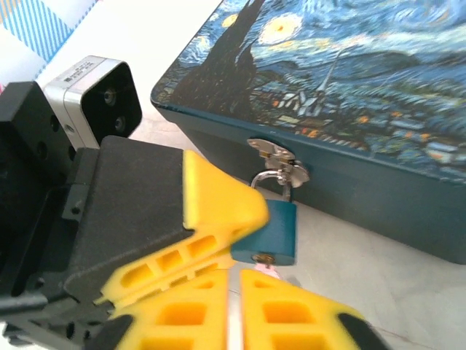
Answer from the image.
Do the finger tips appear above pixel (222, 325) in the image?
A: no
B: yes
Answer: B
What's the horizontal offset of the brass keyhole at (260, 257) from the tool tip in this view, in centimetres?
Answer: 1.0 cm to the right
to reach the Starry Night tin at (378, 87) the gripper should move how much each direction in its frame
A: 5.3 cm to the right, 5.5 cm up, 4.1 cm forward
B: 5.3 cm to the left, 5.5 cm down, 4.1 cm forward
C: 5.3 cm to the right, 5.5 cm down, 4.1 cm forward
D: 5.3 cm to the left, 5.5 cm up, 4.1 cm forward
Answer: A
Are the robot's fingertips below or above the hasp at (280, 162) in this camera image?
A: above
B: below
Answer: B
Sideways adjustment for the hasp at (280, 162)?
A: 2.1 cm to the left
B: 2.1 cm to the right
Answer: B
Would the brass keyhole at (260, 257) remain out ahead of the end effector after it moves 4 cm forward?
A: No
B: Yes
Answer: A
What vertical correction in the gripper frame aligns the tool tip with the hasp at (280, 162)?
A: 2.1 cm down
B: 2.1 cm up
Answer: B
